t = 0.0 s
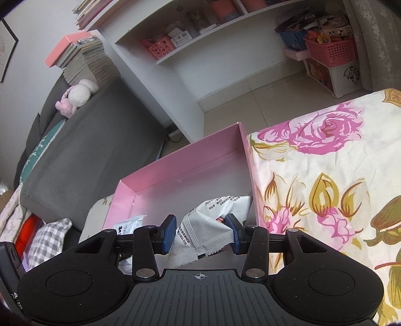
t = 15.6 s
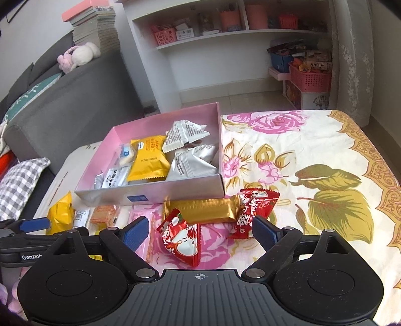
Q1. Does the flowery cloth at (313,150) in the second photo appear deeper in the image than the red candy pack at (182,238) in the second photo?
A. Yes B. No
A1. A

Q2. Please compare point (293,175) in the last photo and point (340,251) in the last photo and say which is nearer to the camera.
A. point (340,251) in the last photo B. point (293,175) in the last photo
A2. A

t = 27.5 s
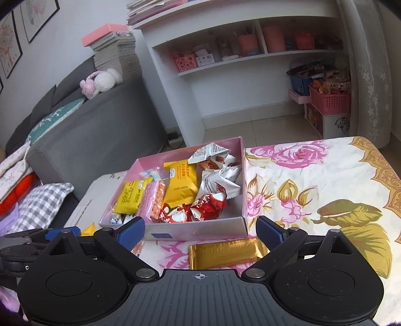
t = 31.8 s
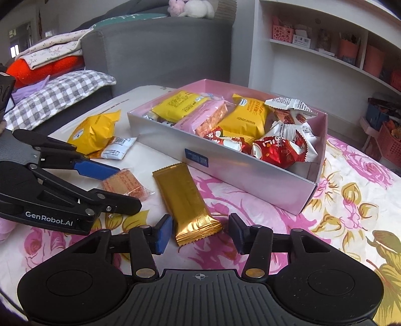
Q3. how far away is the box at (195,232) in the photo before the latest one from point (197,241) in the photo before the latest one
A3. 23 millimeters

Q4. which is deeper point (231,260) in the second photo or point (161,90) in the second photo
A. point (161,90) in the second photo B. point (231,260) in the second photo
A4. A

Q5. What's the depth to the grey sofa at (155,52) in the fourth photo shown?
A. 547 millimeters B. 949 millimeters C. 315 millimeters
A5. A

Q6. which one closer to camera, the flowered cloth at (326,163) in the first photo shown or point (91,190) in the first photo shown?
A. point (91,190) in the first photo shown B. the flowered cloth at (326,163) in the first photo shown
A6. B

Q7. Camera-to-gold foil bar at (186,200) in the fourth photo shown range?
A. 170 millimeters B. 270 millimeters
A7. A

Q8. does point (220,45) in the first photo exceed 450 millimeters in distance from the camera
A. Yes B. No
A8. A

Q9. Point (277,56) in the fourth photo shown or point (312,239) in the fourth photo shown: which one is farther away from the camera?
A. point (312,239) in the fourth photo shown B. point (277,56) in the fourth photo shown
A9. B

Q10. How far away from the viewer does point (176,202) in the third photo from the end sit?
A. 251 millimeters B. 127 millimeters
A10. A

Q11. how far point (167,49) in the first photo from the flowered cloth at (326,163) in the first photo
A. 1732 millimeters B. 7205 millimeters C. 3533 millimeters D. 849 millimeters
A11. D

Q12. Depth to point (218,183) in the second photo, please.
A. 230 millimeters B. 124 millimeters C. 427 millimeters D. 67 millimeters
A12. A

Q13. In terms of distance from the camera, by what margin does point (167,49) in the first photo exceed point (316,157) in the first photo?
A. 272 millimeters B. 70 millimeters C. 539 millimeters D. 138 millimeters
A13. C

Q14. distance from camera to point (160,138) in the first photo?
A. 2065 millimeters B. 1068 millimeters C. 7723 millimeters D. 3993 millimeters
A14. B

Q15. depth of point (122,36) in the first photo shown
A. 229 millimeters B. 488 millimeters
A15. B

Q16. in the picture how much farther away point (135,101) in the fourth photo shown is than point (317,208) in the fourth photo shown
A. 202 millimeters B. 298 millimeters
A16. A

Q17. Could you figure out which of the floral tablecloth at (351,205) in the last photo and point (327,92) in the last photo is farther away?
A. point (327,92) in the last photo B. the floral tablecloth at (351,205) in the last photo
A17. A

